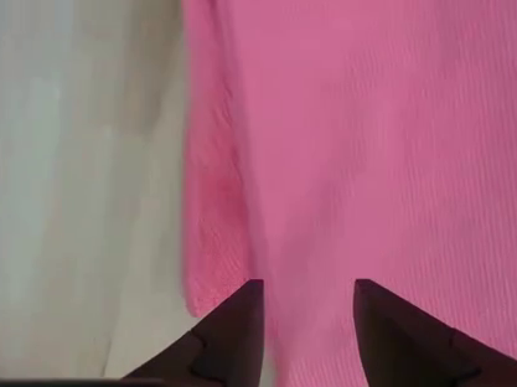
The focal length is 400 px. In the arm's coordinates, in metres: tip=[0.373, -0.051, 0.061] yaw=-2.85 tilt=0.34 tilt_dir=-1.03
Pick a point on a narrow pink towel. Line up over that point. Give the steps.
Narrow pink towel: at (386, 165)
Going straight down, the gripper lands at: (316, 266)
Offset right in the image: about 0.027 m
Offset up in the image: about 0.041 m
Image right, in the arm's axes = (cos(yaw), sin(yaw)) = (cos(-2.85), sin(-2.85)) = (-0.958, -0.287)
Image up, in the arm's axes = (-sin(yaw), cos(yaw)) = (0.287, -0.958)
Move = offset right * image right + offset up * image up = 0.027 * (-0.958, -0.287) + 0.041 * (0.287, -0.958) = (-0.014, -0.047) m
Target = tip + move = (0.373, -0.051) + (-0.014, -0.047) = (0.359, -0.098) m
Distance to move = sqrt((-0.014)^2 + (-0.047)^2) = 0.049 m
Lined up before the move (within 0.02 m)? 0.049 >= 0.02, so no
